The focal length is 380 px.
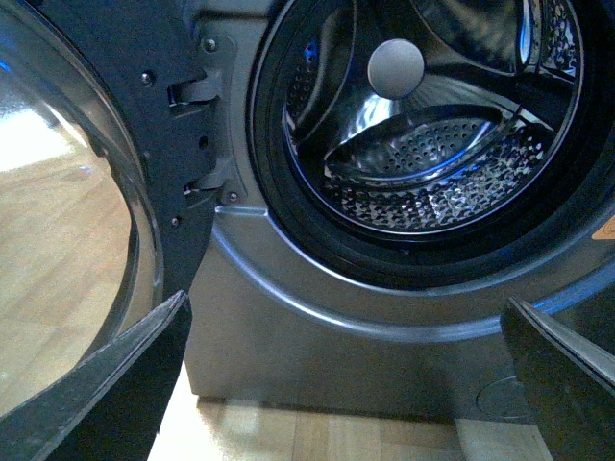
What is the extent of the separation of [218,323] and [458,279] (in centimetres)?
32.6

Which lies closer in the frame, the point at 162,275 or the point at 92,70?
the point at 92,70

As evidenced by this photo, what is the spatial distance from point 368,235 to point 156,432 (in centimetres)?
45.3

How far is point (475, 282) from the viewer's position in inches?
18.81

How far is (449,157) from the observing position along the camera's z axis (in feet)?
2.256

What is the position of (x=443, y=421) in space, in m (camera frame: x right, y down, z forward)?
(0.227, 0.309, 0.636)

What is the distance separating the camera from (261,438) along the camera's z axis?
24.07 inches

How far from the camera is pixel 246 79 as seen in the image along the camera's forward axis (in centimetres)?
35.4

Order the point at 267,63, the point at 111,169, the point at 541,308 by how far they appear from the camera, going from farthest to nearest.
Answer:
the point at 541,308 > the point at 267,63 > the point at 111,169

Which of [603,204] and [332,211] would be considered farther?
[332,211]

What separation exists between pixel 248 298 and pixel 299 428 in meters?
0.271

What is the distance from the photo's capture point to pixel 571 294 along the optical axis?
0.460 m

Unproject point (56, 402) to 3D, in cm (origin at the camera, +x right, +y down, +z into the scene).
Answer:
(-4.1, 2.7, 6.2)

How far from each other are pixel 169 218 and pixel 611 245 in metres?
0.467

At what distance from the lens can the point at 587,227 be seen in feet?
1.361

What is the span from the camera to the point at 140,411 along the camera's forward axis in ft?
0.252

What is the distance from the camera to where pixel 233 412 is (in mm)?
644

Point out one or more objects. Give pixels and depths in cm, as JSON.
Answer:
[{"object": "washing machine", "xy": [317, 347], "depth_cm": 54.8}]
